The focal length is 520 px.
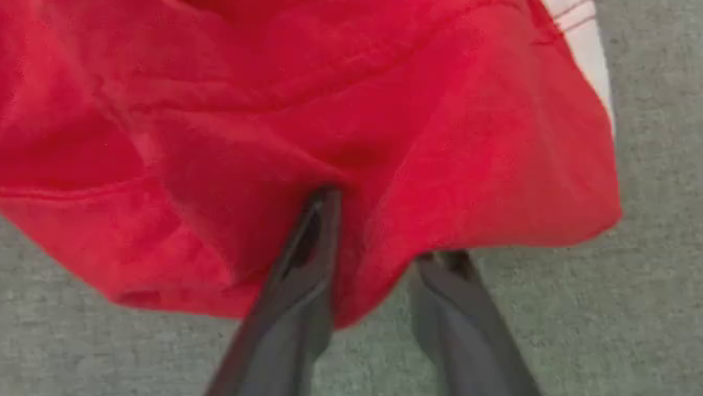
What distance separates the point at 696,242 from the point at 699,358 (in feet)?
0.106

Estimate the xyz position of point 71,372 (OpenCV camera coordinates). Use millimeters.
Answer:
(-65, 40, 128)

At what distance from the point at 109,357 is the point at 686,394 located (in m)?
0.150

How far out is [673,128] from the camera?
15.6cm

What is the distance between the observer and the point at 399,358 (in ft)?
0.467

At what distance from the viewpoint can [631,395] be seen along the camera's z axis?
144 mm

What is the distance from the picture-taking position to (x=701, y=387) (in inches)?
5.67

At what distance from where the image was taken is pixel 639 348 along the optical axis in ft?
0.477

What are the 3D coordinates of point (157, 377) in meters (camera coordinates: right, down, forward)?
(-0.045, 0.042, 0.129)

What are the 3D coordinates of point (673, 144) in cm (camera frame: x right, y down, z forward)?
(9.9, -1.6, 15.5)

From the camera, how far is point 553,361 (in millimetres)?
143

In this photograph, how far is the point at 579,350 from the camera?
0.144m

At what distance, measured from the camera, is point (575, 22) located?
13.7 centimetres

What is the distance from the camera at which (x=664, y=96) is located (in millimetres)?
157
